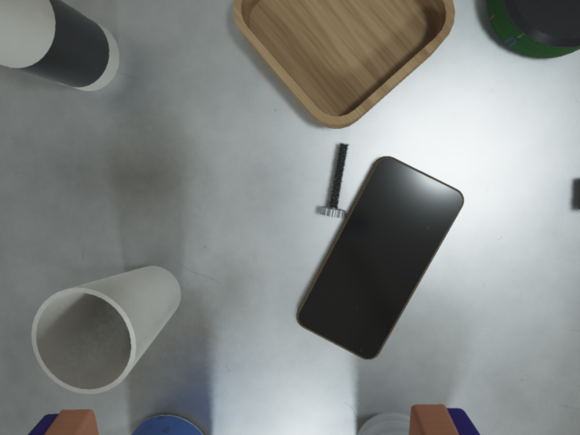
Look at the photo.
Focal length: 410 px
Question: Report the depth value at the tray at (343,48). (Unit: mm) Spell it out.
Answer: three hundred five millimetres

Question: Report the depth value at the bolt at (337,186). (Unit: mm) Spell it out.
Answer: three hundred eight millimetres

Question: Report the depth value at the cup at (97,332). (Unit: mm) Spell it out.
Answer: three hundred millimetres

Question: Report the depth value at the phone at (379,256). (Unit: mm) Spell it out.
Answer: three hundred fifteen millimetres

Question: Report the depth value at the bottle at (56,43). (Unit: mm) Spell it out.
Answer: two hundred fifty-seven millimetres

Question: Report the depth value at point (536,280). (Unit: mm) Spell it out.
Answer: three hundred thirteen millimetres

